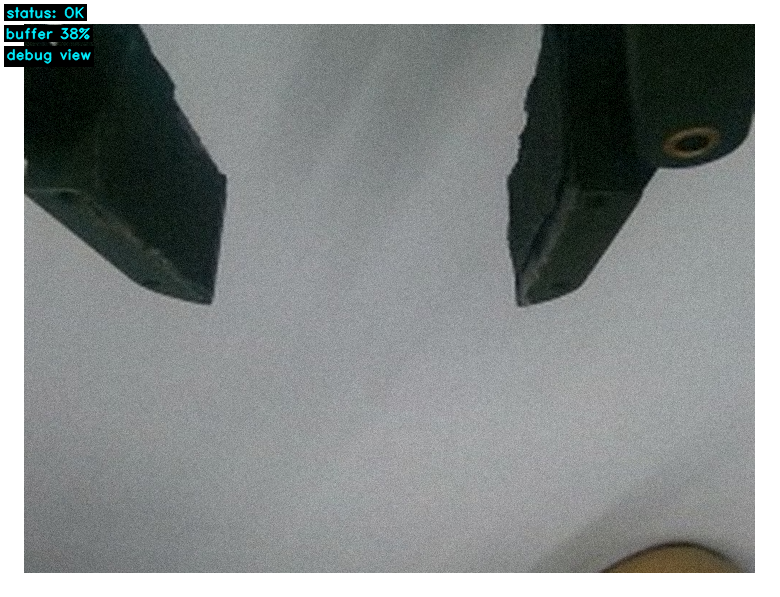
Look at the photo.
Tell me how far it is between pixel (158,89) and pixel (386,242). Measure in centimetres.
11.8cm
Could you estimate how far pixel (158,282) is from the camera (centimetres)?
9.5cm
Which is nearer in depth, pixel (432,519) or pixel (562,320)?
pixel (562,320)
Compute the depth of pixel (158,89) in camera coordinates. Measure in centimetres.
8.5cm
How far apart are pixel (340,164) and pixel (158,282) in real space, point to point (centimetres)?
10.1cm
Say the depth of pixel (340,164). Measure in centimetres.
18.6cm
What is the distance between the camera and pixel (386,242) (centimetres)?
19.9cm
